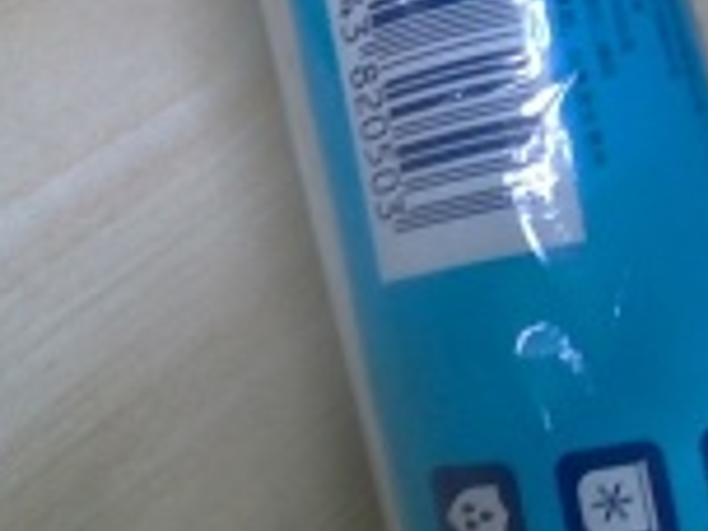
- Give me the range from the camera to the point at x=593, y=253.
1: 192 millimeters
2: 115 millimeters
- 2
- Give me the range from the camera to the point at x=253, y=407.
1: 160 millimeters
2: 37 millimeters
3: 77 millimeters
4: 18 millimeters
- 1
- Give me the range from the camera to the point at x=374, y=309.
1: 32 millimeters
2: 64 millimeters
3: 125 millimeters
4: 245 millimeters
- 3
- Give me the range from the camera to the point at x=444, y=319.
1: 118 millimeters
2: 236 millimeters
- 1
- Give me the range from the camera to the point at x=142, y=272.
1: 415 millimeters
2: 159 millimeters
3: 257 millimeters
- 2
